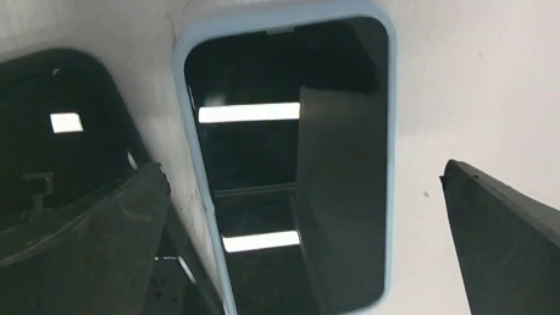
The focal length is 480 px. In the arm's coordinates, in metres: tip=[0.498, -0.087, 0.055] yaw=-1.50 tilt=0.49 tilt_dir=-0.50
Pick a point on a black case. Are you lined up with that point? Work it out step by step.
Black case: at (16, 122)
Spot straight below the gripper: (285, 131)
Error right in the picture ≈ -0.085 m
Error up in the picture ≈ 0.016 m
Picture right, in the arm's axes = (cos(yaw), sin(yaw)) = (cos(-1.50), sin(-1.50)) = (0.071, -0.997)
Picture up, in the arm's axes = (-sin(yaw), cos(yaw)) = (0.997, 0.071)
Move = error right · picture right + error up · picture up = -0.085 · (0.071, -0.997) + 0.016 · (0.997, 0.071) = (0.010, 0.086) m
New position = tip + move = (0.498, -0.087) + (0.010, 0.086) = (0.508, -0.001) m
Distance to move = √(0.010² + 0.086²) = 0.087 m
Lined up (within 0.02 m)? 0.087 ≥ 0.02, so no
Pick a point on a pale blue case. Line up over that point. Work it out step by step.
Pale blue case: at (284, 171)
Spot straight below the gripper: (285, 131)
Error right in the picture ≈ 0.000 m
Error up in the picture ≈ -0.018 m
Picture right, in the arm's axes = (cos(yaw), sin(yaw)) = (cos(-1.50), sin(-1.50)) = (0.071, -0.997)
Picture up, in the arm's axes = (-sin(yaw), cos(yaw)) = (0.997, 0.071)
Move = error right · picture right + error up · picture up = 0.000 · (0.071, -0.997) + (-0.018) · (0.997, 0.071) = (-0.018, -0.001) m
New position = tip + move = (0.498, -0.087) + (-0.018, -0.001) = (0.480, -0.088) m
Distance to move = √((-0.018)² + (-0.001)²) = 0.018 m
Lined up already (within 0.02 m)? 0.018 < 0.02, so yes
